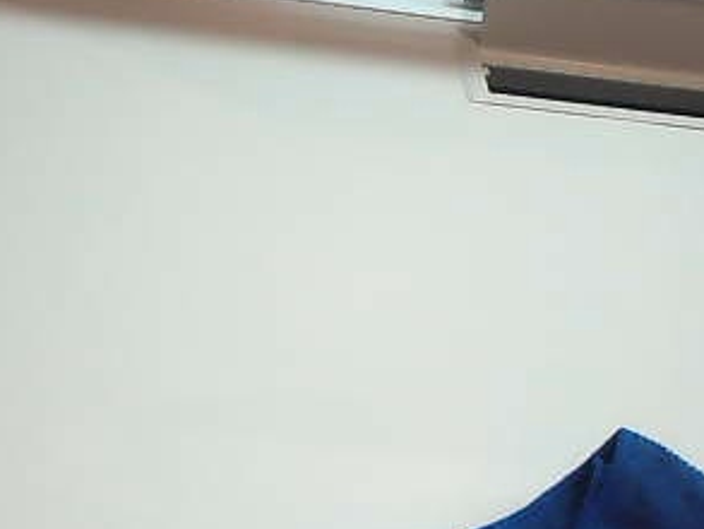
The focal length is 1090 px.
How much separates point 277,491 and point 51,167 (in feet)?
0.82

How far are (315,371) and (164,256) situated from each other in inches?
3.92

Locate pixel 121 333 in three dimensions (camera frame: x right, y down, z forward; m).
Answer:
(-0.086, 0.026, 0.408)

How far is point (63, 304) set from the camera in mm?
420

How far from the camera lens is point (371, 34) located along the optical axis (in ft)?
2.52

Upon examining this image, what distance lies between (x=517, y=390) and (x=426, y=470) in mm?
62

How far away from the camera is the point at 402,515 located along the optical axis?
339 mm

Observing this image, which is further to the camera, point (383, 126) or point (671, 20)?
point (671, 20)

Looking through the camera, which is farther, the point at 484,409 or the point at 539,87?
the point at 539,87

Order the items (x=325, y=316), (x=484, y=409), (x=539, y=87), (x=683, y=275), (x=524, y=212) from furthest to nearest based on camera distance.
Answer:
(x=539, y=87) → (x=524, y=212) → (x=683, y=275) → (x=325, y=316) → (x=484, y=409)

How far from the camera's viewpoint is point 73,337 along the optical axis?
15.79 inches

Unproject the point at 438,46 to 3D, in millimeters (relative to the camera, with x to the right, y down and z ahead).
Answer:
(61, -153, 764)

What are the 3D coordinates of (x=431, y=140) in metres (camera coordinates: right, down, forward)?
(0.044, -0.069, 0.608)

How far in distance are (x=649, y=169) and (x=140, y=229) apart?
0.29 m

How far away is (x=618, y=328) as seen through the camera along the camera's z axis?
1.487ft

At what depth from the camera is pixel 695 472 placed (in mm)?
333

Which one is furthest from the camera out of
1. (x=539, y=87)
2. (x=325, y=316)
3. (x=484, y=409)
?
(x=539, y=87)

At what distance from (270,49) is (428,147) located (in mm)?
170

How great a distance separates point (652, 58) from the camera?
76.6cm

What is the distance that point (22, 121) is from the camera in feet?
1.86

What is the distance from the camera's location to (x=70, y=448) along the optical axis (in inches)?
13.72

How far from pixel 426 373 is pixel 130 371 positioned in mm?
108

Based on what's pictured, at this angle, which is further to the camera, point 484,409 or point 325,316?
point 325,316
